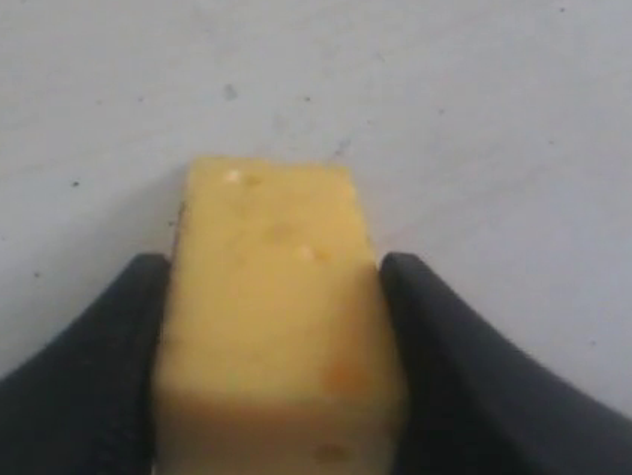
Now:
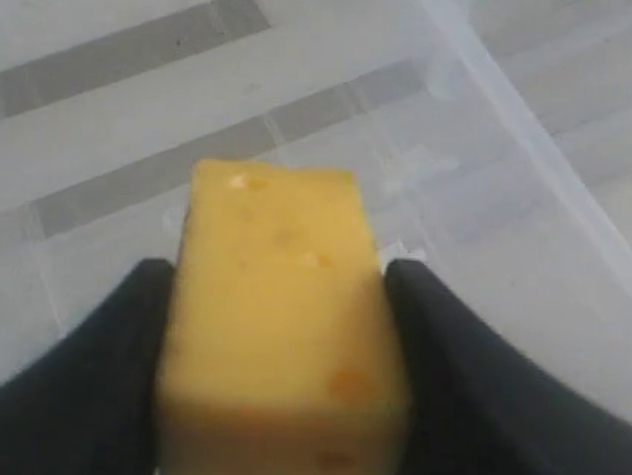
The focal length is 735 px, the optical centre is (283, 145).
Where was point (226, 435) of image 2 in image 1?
moved
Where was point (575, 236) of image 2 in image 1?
out of view
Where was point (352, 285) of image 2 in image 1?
moved
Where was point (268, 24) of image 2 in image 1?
out of view
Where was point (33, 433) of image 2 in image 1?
on the gripper
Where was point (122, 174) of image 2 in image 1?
out of view
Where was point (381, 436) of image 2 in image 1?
moved
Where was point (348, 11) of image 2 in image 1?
out of view
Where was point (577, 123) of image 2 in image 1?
out of view
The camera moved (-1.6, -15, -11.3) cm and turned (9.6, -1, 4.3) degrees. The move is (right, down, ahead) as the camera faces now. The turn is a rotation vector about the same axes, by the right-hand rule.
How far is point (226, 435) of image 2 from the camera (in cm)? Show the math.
Match in image 1: it moved, so can't triangulate
Estimated depth ≈ 9.3 cm
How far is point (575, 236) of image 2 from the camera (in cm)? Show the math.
Match in image 1: out of view, so can't triangulate
Estimated depth ≈ 35.8 cm
